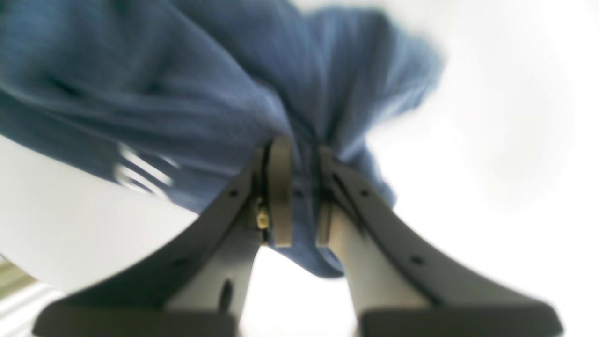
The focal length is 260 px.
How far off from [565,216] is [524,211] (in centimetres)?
2.8

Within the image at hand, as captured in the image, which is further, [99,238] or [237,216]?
[99,238]

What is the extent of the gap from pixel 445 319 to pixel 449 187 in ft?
0.53

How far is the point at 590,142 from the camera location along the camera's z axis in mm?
166

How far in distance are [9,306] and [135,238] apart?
177 millimetres

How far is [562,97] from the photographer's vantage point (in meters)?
0.16

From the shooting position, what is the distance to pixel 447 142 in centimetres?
17.2

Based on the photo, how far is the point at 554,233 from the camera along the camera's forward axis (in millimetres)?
178

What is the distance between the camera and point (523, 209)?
0.582 ft

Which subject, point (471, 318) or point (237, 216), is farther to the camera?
point (237, 216)

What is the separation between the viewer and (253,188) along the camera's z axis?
8.9cm

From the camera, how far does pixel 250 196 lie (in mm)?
84

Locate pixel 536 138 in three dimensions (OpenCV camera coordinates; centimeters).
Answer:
(15.6, -2.0, 16.8)

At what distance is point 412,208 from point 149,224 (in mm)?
197

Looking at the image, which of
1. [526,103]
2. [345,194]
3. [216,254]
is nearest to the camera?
[216,254]

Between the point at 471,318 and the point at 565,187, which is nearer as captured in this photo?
the point at 471,318

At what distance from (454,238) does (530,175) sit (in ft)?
0.21

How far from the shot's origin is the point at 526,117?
6.54 inches

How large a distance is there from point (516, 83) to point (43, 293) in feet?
1.52

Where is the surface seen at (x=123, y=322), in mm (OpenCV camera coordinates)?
(-28, 24, 40)

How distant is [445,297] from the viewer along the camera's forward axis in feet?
0.16

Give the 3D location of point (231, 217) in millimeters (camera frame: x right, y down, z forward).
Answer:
(-19, 14, 73)

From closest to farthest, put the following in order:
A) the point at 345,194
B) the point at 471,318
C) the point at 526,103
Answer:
the point at 471,318 → the point at 345,194 → the point at 526,103
